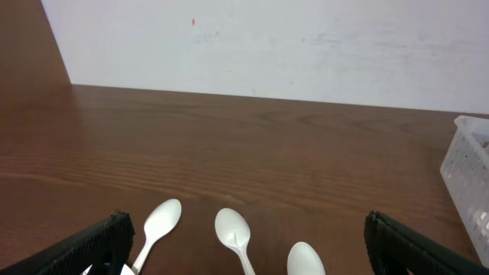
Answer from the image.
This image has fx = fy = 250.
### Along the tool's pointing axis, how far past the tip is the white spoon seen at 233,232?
13.1 cm

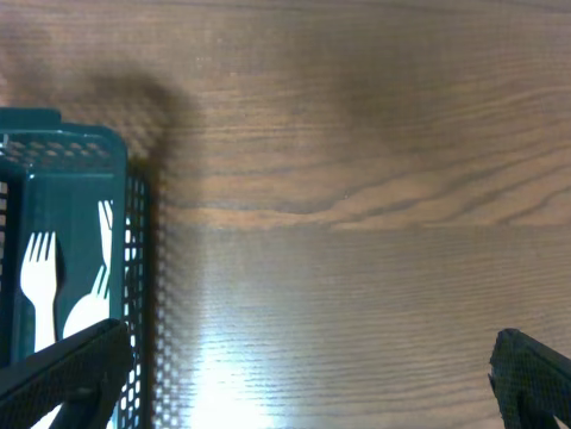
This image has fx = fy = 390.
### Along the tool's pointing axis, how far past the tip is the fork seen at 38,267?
18.0 cm

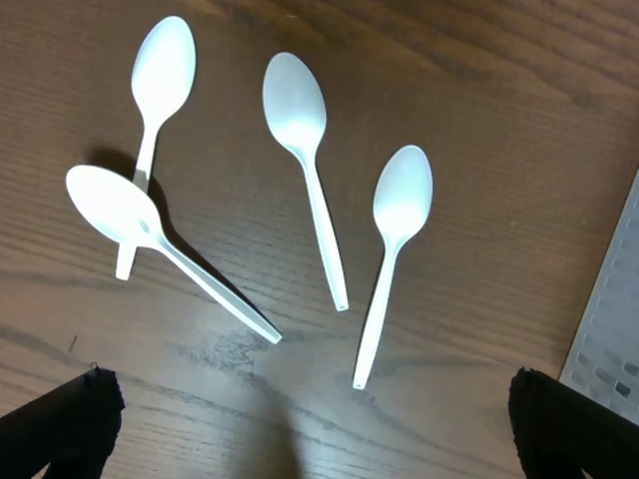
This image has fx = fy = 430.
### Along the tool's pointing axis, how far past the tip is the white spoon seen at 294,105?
20.4 cm

